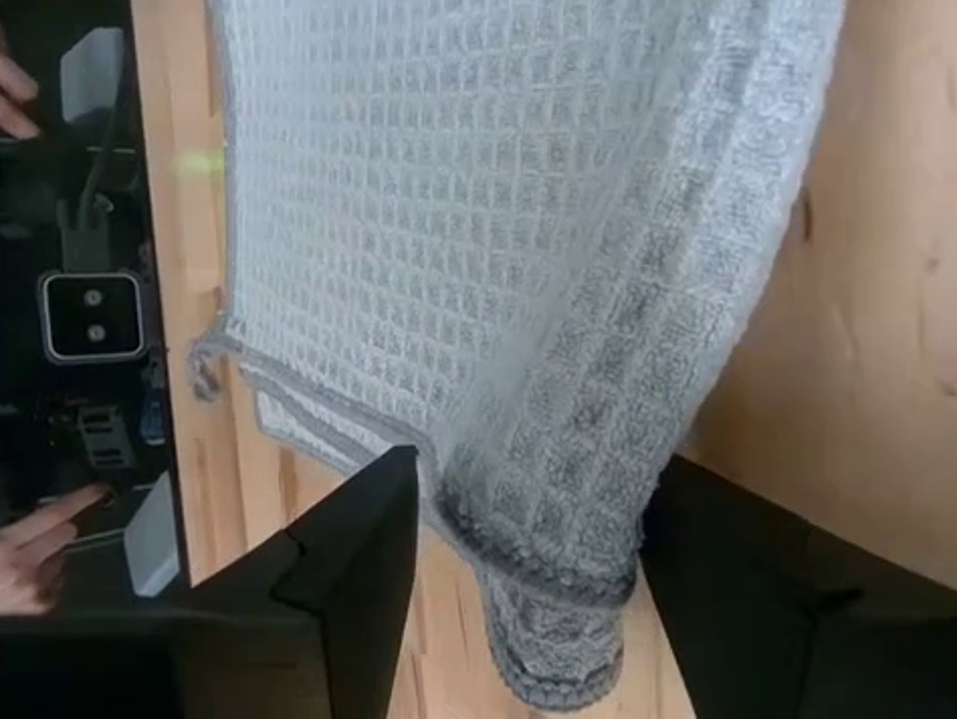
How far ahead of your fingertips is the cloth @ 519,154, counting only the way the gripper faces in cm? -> The forward distance from the fingertips along the tool axis to the cloth @ 519,154 is 3.5 cm.
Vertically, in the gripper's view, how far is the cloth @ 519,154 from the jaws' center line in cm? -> In the gripper frame, the vertical correction needed to align with the cloth @ 519,154 is 4.8 cm up.
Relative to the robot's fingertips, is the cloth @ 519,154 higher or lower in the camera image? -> In the camera image, the cloth @ 519,154 appears higher than the robot's fingertips.
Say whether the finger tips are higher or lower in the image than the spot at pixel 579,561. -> In the image, the finger tips appear higher than the spot at pixel 579,561.
